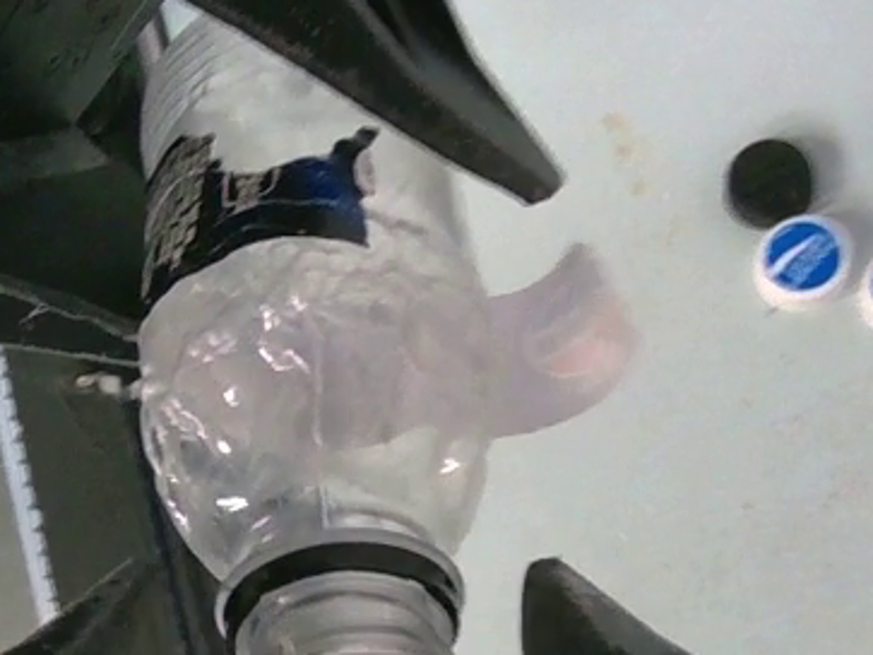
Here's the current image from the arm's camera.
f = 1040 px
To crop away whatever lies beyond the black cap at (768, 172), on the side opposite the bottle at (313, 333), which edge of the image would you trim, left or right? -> right
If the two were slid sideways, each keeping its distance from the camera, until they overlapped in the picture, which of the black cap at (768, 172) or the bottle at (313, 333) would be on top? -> the bottle
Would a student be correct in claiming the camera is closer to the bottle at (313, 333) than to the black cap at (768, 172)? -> yes
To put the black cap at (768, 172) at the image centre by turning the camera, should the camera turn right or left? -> right
